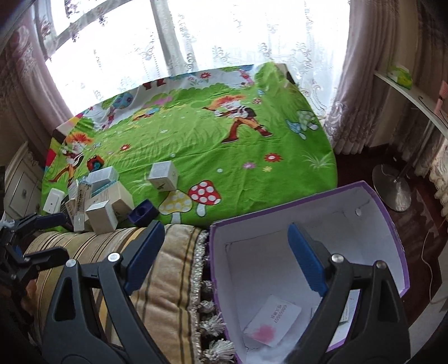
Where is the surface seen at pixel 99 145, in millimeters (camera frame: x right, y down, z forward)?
(-444, -99, 480)

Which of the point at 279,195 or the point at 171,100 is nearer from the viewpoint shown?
the point at 279,195

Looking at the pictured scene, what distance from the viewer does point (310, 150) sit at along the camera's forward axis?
325 mm

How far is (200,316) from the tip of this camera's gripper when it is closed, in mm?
129

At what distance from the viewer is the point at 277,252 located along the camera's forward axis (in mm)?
297

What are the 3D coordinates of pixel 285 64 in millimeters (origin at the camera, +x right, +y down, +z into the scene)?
(162, -299, 386)

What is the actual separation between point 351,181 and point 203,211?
1.086m

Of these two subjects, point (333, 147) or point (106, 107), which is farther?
point (333, 147)

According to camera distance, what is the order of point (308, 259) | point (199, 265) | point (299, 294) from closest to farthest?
point (308, 259) < point (199, 265) < point (299, 294)

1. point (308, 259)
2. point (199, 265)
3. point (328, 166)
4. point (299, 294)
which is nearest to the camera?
point (308, 259)

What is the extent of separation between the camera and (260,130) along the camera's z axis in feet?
1.279

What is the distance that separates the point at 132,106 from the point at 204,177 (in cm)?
55.8

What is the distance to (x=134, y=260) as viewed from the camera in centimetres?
6.9

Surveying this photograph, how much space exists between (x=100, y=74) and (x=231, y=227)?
2.940ft

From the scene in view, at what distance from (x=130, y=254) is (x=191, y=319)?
119 millimetres

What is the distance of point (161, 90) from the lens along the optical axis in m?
0.630

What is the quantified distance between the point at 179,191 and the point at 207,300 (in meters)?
0.194

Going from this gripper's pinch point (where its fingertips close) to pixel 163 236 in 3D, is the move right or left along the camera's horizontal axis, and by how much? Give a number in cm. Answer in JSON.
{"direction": "left", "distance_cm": 4.5}

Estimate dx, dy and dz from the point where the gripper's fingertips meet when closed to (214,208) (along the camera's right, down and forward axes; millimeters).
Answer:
(-20, 19, 147)

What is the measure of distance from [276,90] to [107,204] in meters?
0.482

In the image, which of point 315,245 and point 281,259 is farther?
point 281,259

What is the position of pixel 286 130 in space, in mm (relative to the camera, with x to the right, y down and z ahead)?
(132, -98, 362)

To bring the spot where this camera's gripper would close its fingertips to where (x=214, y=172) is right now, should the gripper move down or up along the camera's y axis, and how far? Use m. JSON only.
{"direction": "up", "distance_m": 0.039}

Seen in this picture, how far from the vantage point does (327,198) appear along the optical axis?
0.265 meters

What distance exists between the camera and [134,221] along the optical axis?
24.6cm

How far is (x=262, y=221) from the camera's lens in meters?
0.275

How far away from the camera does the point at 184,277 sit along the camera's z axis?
0.554ft
